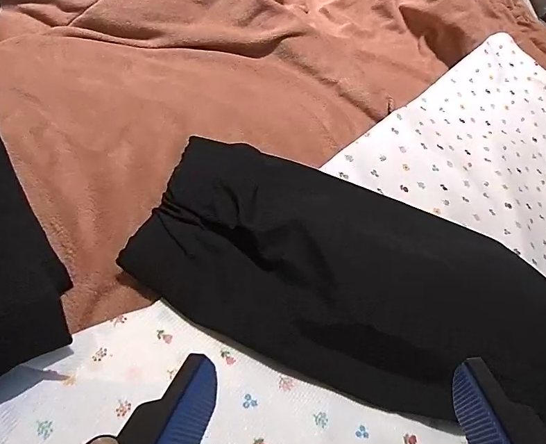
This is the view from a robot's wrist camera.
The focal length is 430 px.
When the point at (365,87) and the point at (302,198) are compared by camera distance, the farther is the point at (365,87).
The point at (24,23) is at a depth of 286 mm.
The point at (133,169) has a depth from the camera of 228 mm.
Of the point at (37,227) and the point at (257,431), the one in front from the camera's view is the point at (257,431).
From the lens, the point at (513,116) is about 434 mm away.
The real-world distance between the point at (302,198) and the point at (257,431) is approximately 124 mm.
